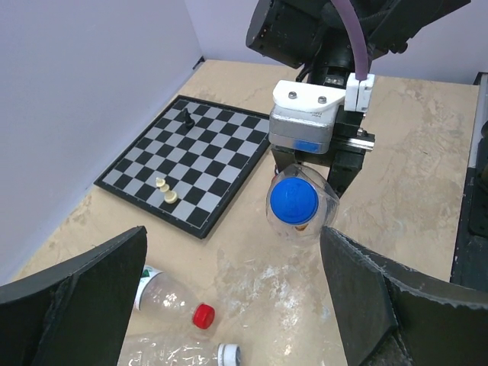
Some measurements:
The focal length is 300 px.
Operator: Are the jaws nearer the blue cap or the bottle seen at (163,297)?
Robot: blue cap
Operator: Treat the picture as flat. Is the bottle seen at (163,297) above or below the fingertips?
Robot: below
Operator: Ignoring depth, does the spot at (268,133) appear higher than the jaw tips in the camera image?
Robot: yes
